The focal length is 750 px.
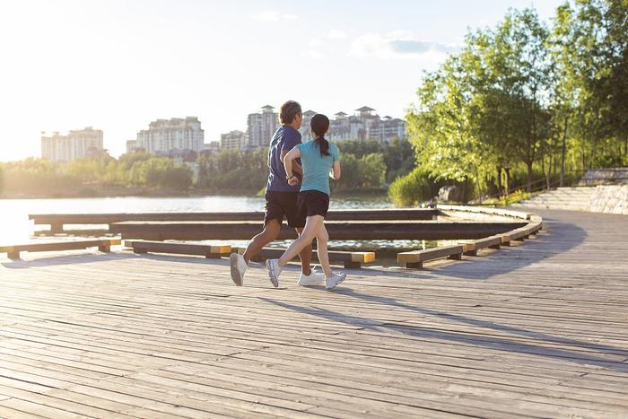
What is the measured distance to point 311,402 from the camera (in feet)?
10.6

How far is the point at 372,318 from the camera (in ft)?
17.8

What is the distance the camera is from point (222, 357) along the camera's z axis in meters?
4.18

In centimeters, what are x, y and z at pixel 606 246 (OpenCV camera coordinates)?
(457, 58, 1171)

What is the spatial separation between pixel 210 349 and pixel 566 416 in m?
2.17

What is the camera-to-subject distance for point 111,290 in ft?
24.2

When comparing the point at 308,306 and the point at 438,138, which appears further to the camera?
the point at 438,138

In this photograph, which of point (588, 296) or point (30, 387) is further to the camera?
point (588, 296)

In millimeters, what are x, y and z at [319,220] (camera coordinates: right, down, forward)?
(54, 100, 6949)

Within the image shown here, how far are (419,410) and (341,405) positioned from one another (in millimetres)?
333

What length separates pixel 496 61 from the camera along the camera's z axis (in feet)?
127

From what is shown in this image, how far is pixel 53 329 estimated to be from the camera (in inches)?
203

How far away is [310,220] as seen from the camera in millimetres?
6930

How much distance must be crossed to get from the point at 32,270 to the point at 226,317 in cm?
489

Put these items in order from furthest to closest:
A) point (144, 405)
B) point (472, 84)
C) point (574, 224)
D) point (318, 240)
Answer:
point (472, 84), point (574, 224), point (318, 240), point (144, 405)

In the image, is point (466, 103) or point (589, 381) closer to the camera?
point (589, 381)

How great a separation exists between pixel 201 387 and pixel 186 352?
0.85m

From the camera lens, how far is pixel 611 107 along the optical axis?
32.2 m

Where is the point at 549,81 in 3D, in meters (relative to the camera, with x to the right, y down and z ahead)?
(12.16, -6.63, 38.69)

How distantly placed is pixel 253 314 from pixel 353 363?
6.02ft

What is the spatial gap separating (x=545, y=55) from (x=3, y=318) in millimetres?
37097

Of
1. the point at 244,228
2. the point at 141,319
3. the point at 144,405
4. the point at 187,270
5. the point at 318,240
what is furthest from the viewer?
the point at 244,228

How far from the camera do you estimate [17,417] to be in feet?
9.98
